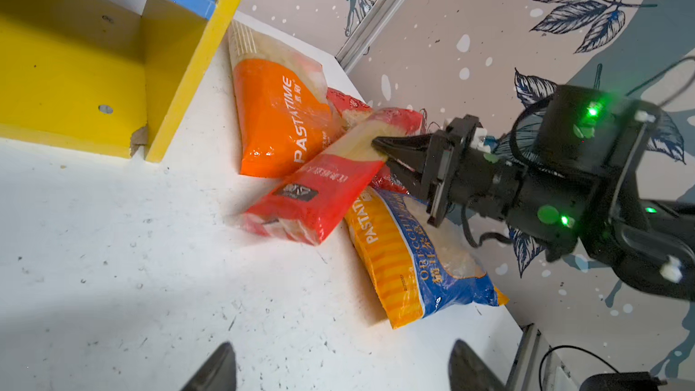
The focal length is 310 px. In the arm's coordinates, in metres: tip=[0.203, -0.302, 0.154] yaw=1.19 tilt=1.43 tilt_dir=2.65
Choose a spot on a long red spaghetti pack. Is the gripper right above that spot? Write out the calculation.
Long red spaghetti pack: pixel (320, 194)
Where the gripper would land: below the image
Error right in the image ≈ 0.039 m
Error up in the image ≈ 0.166 m
Image right, in the arm's axes = (cos(yaw), sin(yaw)) = (cos(1.19), sin(1.19)) = (0.372, 0.928)
Image up, in the arm's axes = (-sin(yaw), cos(yaw)) = (-0.928, 0.372)
Move = error right · image right + error up · image up = 0.039 · (0.372, 0.928) + 0.166 · (-0.928, 0.372) = (-0.140, 0.098) m
Target = tip + move = (0.203, -0.302) + (-0.140, 0.098) = (0.063, -0.204) m
Distance to move = √((-0.140)² + 0.098²) = 0.171 m
Lined up (within 0.02 m)? 0.171 ≥ 0.02, so no
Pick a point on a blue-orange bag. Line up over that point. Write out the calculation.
Blue-orange bag: pixel (416, 260)
Where the gripper would land: below the image
Error right in the image ≈ 0.187 m
Error up in the image ≈ 0.183 m
Image right, in the arm's axes = (cos(yaw), sin(yaw)) = (cos(1.19), sin(1.19)) = (0.372, 0.928)
Image up, in the arm's axes = (-sin(yaw), cos(yaw)) = (-0.928, 0.372)
Move = error right · image right + error up · image up = 0.187 · (0.372, 0.928) + 0.183 · (-0.928, 0.372) = (-0.100, 0.242) m
Target = tip + move = (0.203, -0.302) + (-0.100, 0.242) = (0.103, -0.060) m
Distance to move = √((-0.100)² + 0.242²) = 0.262 m
Lined up before the move (within 0.02 m)? 0.262 ≥ 0.02, so no
